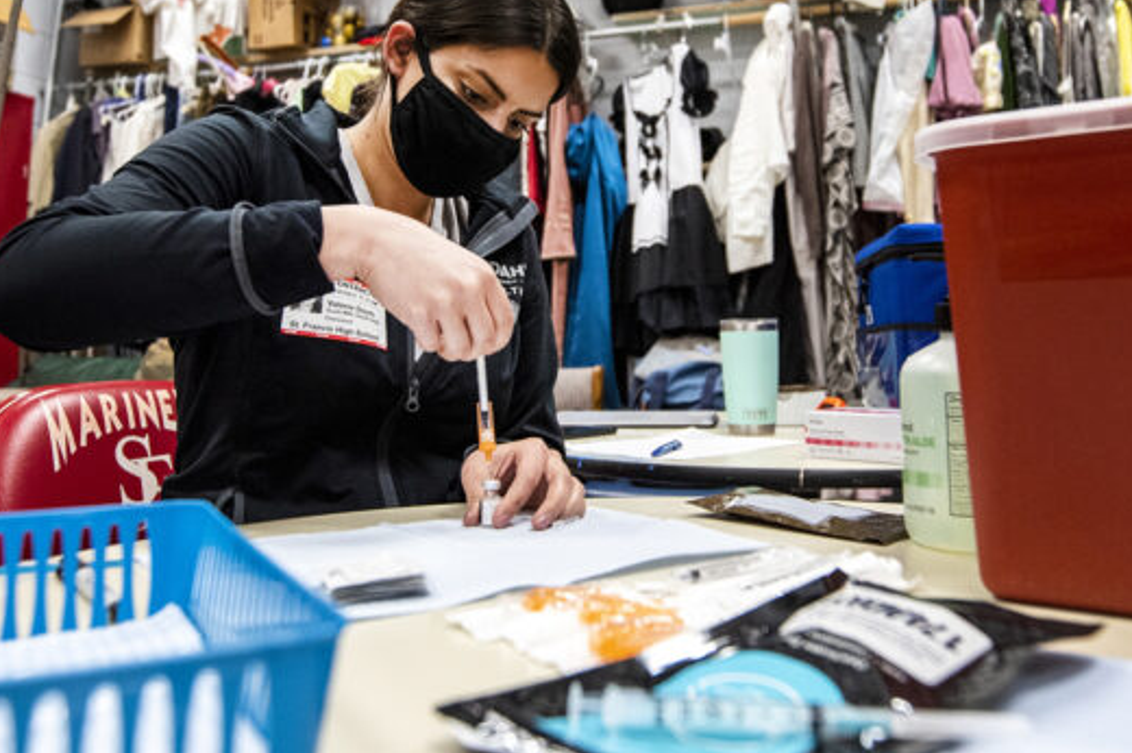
the hand sanitizer bottle distance from lens = 68.8 cm
the sharps container lid camera distance = 52.5 cm
camera-to-surface at column 991, row 177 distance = 56.7 cm
d_depth(the hanging garment at pixel column 837, row 225, the red sharps container at pixel column 1122, row 344) = 237.7 cm
the surface at column 985, row 423 distance to camera = 58.7 cm
the sealed syringe package depth from viewpoint = 42.7 cm
